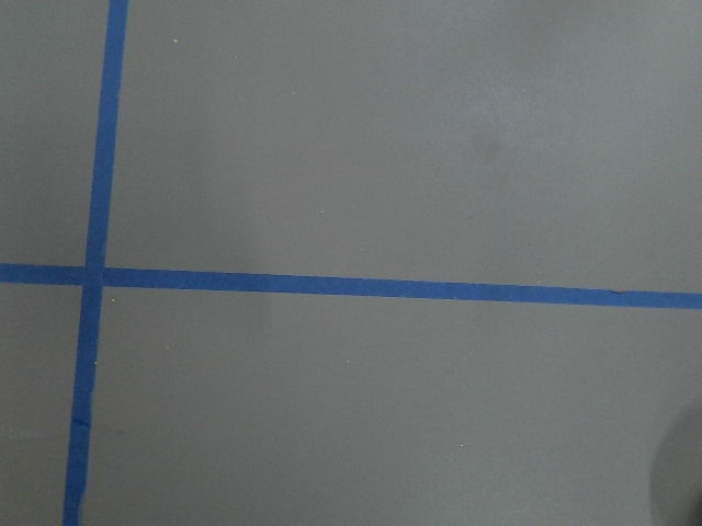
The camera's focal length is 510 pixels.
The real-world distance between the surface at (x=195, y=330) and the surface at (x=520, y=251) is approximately 19.5 cm.
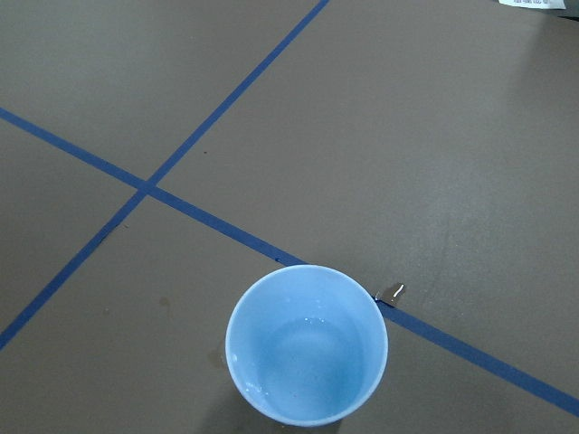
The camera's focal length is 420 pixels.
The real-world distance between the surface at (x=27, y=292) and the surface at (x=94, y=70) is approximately 25.8 cm.
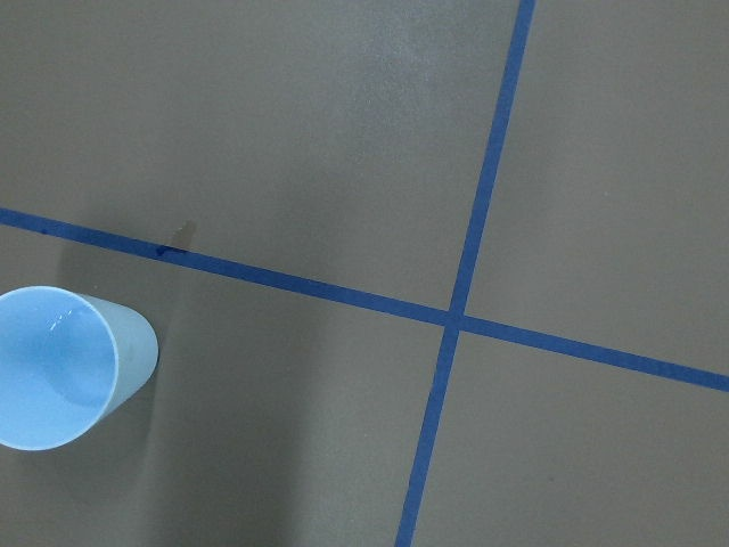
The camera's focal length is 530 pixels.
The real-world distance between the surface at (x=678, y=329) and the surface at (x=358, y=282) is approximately 20.8 cm.
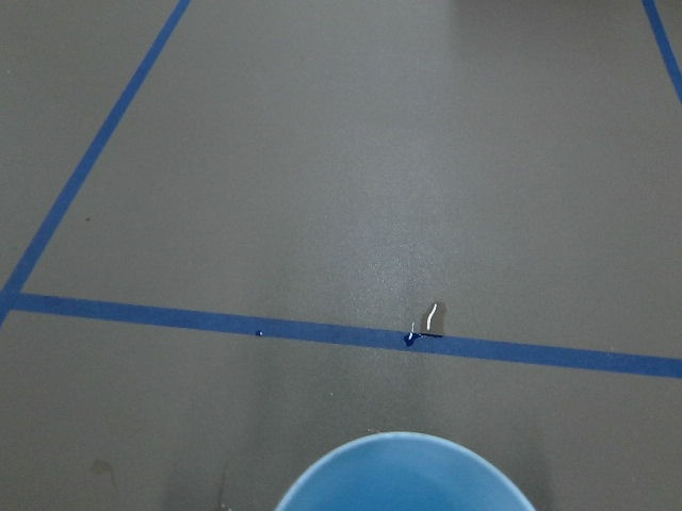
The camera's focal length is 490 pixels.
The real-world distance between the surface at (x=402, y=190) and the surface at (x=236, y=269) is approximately 11.1 cm.
